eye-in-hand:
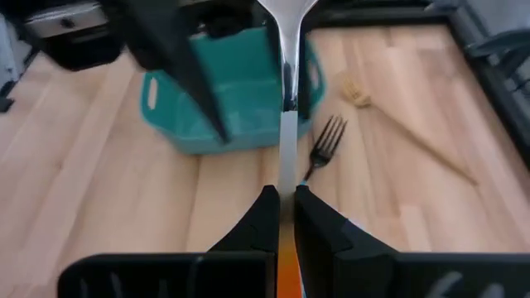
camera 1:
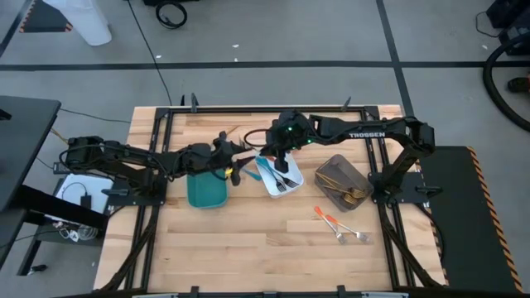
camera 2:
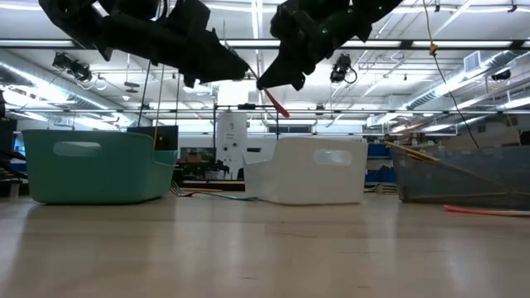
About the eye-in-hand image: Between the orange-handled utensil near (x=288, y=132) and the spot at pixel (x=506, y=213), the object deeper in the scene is the spot at pixel (x=506, y=213).
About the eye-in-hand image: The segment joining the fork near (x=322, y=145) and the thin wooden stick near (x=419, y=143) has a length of 123 millimetres.
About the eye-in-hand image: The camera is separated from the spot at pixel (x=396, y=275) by 39 millimetres.
